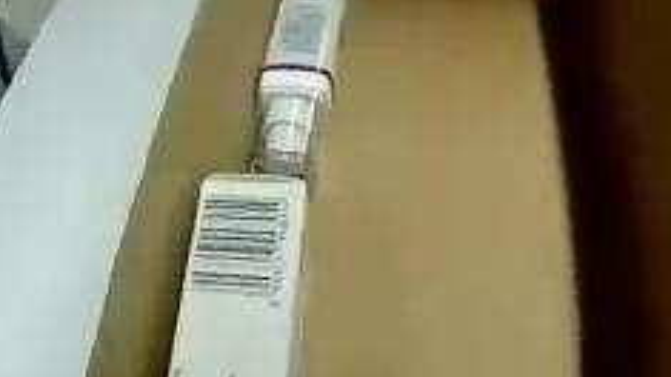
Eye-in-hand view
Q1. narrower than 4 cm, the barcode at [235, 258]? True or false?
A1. true

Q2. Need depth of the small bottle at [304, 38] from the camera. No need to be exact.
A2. 24 cm

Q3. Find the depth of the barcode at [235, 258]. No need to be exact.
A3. 15 cm

